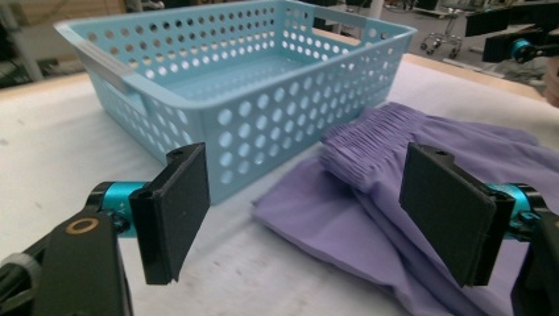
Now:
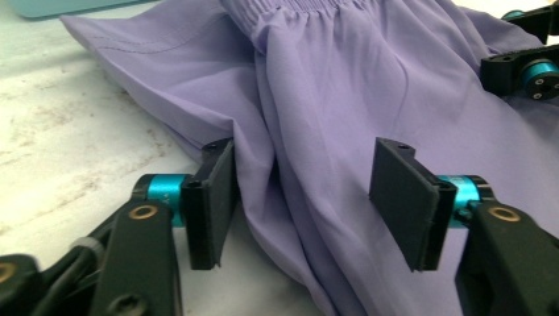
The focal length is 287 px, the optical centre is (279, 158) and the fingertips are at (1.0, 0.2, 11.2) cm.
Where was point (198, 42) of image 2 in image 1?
[314, 192]
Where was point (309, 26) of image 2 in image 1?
[386, 169]
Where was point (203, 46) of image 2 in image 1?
[318, 193]
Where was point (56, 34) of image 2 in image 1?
[230, 209]
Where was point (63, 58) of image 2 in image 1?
[242, 224]
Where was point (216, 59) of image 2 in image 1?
[329, 200]
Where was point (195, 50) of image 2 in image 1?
[315, 198]
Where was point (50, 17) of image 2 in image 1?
[223, 199]
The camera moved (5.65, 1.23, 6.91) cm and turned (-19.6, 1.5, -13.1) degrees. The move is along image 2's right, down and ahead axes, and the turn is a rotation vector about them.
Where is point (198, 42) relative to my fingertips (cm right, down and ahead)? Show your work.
Same point in image 1: (314, 192)
Lens distortion: small
With the camera's turn undone = (314, 192) rotated by (19.6, -1.5, 13.1) degrees = (309, 100)
Parallax in x = 309 - 198 = 111 px
Pixels from centre = 309 - 279 = 30 px
Depth = (focal length × move right - pixels from centre × move ahead) / parallax = (287 × 5.65 - 30 × 6.91) / 111 = (1621.55 - 207.3) / 111 = 1414.25 / 111 = 12.7 cm
Right of the camera = (x - centre x) × depth / focal length = (198 - 279) × 12.7 / 287 = -3.6 cm
Down from the camera = (y - centre y) × depth / focal length = (42 - 158) × 12.7 / 287 = -5.1 cm
From the fingertips = (right, down, depth) - fingertips = (-3.6, -5.1, 12.7) - (1.0, 0.2, 11.2) = (-4.6, -5.3, 1.5) cm
Between the fingers? no
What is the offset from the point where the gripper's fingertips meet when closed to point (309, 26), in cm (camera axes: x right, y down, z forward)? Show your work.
Same point in image 1: (386, 169)
Lens distortion: small
With the camera's turn undone = (386, 169) rotated by (19.6, -1.5, 13.1) degrees = (387, 94)
Parallax in x = 387 - 309 = 78 px
Pixels from centre = 387 - 279 = 108 px
Depth = (focal length × move right - pixels from centre × move ahead) / parallax = (287 × 5.65 - 108 × 6.91) / 78 = (1621.55 - 746.28) / 78 = 875.27 / 78 = 11.2 cm
Right of the camera = (x - centre x) × depth / focal length = (309 - 279) × 11.2 / 287 = 1.2 cm
Down from the camera = (y - centre y) × depth / focal length = (26 - 158) × 11.2 / 287 = -5.2 cm
From the fingertips = (right, down, depth) - fingertips = (1.2, -5.2, 11.2) - (1.0, 0.2, 11.2) = (0.2, -5.4, 0.0) cm
Between the fingers? no
